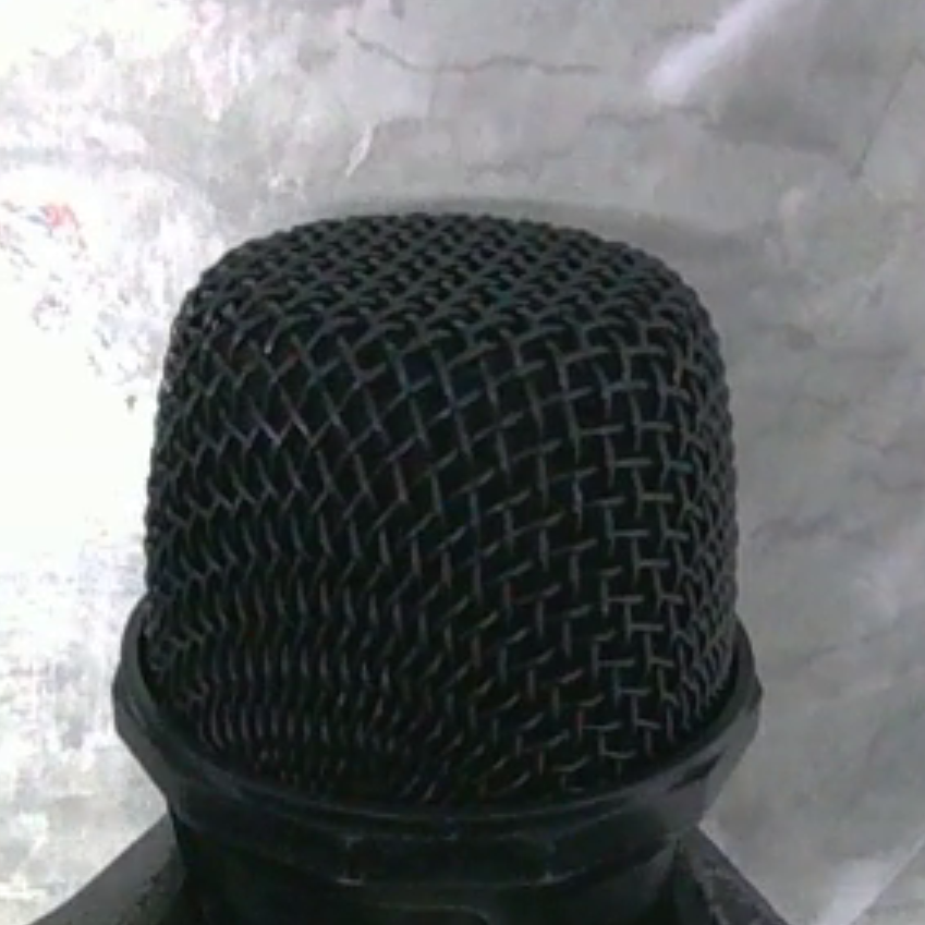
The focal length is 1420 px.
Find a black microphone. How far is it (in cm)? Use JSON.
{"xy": [433, 691], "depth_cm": 9.3}
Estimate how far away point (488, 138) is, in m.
0.12
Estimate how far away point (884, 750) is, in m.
0.15
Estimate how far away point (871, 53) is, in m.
0.12
